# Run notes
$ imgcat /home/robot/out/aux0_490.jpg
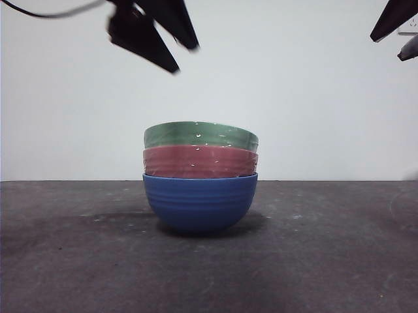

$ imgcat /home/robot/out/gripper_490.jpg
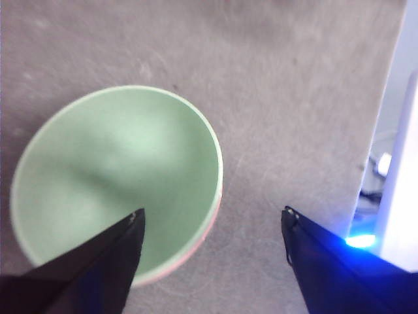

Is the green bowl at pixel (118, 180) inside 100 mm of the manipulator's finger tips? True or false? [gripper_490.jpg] false
